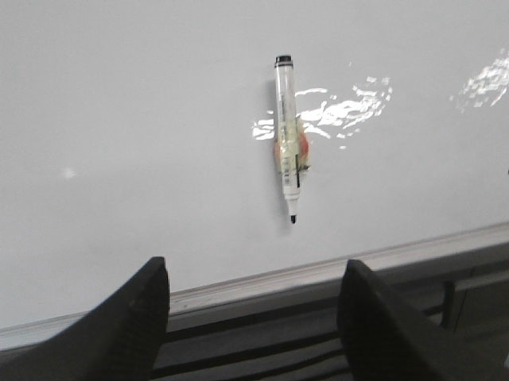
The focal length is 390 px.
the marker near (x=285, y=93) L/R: Right.
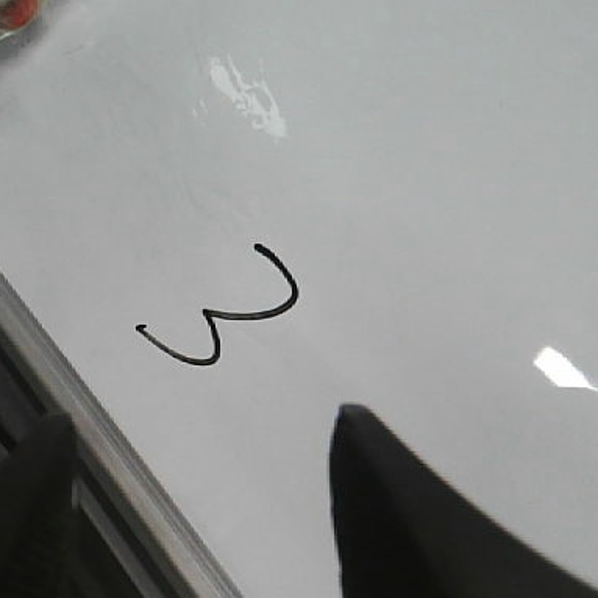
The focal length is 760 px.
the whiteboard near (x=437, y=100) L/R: Right.
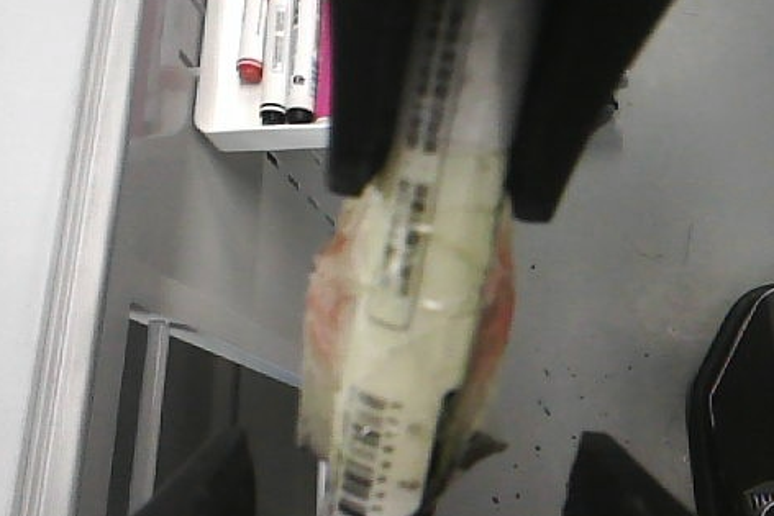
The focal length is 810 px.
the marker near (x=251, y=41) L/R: Left.
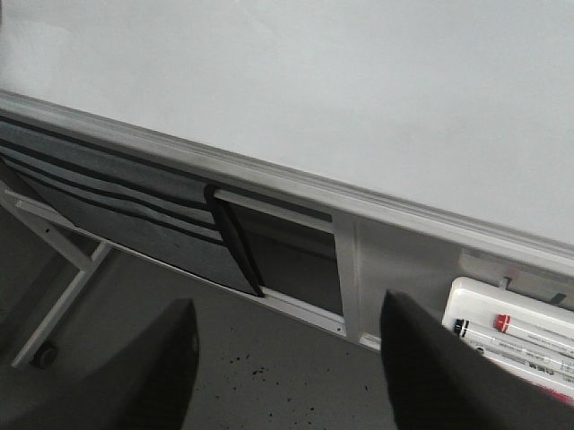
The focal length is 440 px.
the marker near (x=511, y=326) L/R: Right.
